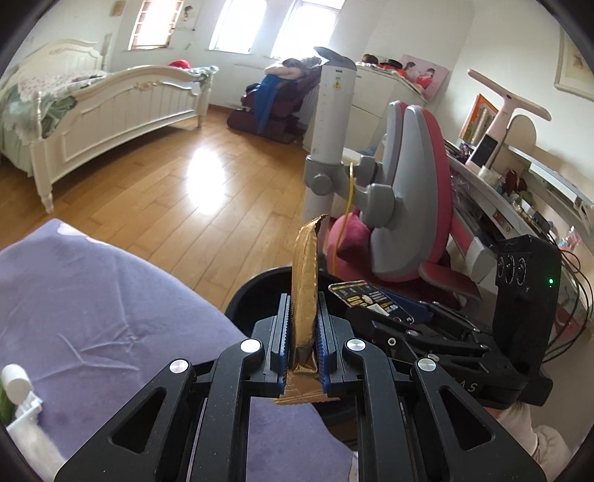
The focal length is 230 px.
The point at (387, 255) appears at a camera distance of 19.3 inches.
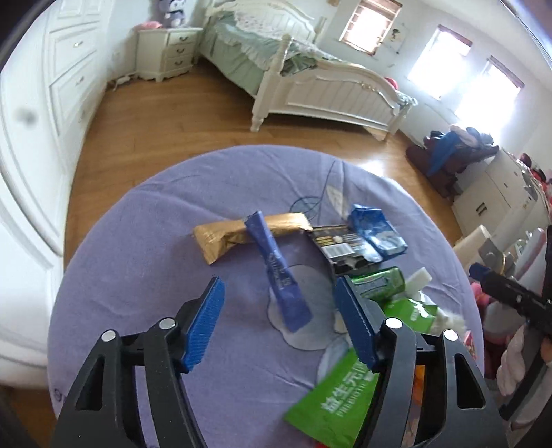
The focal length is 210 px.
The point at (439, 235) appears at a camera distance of 12.0 inches.
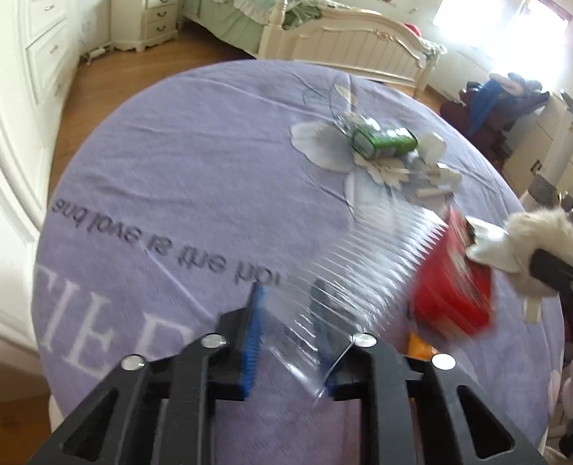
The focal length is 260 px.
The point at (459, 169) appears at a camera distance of 11.4 inches.
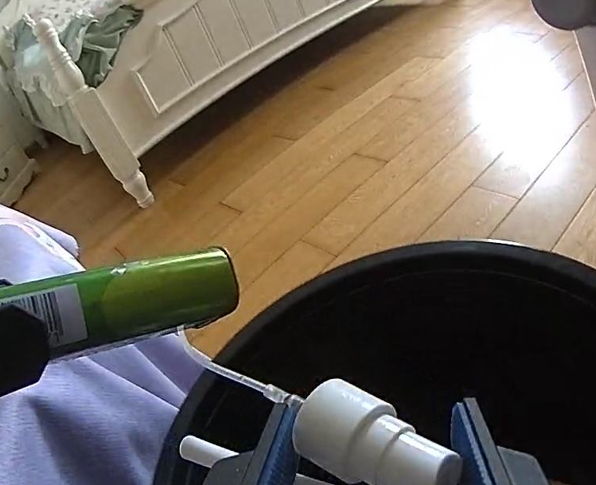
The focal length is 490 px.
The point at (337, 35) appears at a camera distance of 85.7 inches.
